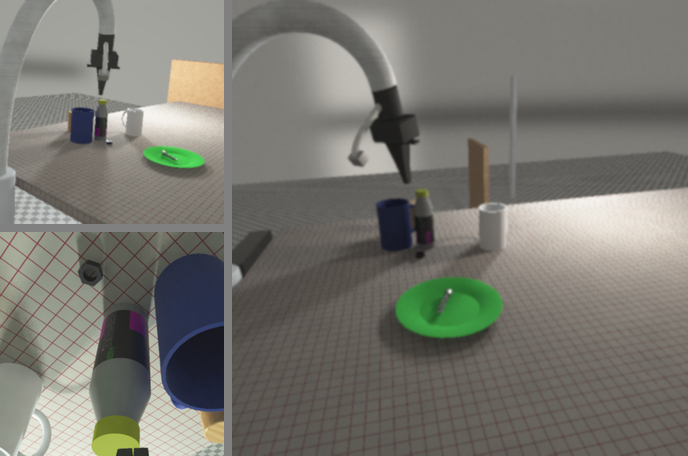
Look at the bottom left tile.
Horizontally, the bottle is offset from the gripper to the left.
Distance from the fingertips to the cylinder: 16.6 centimeters.
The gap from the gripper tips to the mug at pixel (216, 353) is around 14.1 centimeters.
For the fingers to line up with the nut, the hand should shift 4.8 centimeters left.
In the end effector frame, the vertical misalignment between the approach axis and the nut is 5.4 centimeters up.
